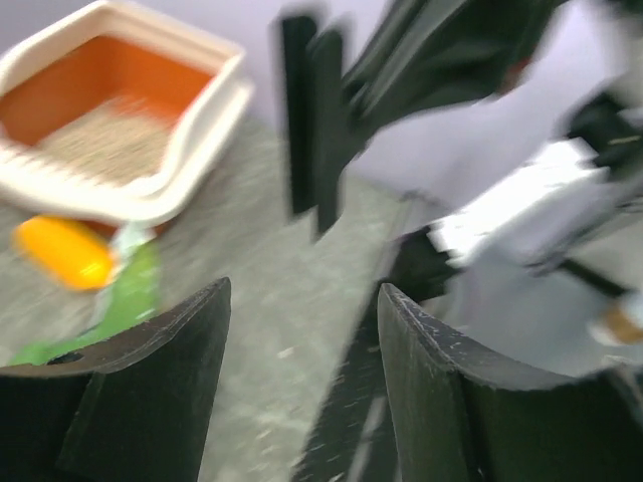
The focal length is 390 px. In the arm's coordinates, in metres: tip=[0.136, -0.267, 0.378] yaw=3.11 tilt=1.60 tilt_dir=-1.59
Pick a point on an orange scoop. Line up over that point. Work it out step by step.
Orange scoop: pixel (70, 251)
Spot straight below the gripper: (208, 477)
Offset right in the picture ≈ -0.213 m
Offset up in the picture ≈ 0.215 m
Picture right, in the arm's axes = (cos(yaw), sin(yaw)) = (cos(3.11), sin(3.11)) = (-1.000, 0.032)
Picture up, in the arm's axes = (-sin(yaw), cos(yaw)) = (-0.032, -1.000)
Move = offset right × picture right + offset up × picture up = -0.213 × (-1.000, 0.032) + 0.215 × (-0.032, -1.000) = (0.206, -0.222) m
Goal = tip + move = (0.136, -0.267) + (0.206, -0.222) = (0.342, -0.489) m
Distance to move = √(0.206² + (-0.222)²) = 0.303 m
Lined up already (within 0.02 m)? 0.303 ≥ 0.02, so no
